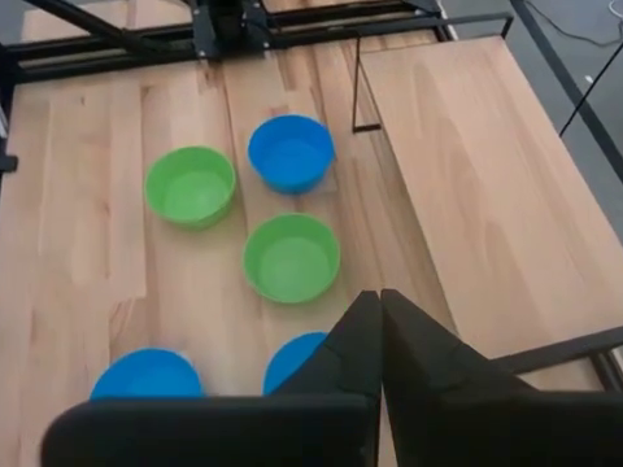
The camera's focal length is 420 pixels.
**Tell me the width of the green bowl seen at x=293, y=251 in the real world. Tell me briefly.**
About 11.9 centimeters.

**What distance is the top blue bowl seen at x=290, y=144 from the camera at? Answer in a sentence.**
I'd estimate 63.9 centimeters.

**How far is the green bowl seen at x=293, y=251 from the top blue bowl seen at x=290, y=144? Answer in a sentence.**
I get 17.9 centimeters.

